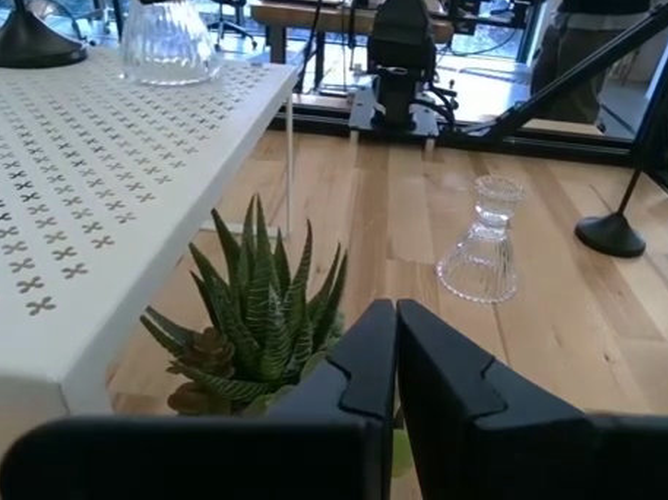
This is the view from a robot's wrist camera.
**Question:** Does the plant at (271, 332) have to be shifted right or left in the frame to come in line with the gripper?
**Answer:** right

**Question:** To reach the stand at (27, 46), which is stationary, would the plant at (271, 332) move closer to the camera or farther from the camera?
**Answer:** farther

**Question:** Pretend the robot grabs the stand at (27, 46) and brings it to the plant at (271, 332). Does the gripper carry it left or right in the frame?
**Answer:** right

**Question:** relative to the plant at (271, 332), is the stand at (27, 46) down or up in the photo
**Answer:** up

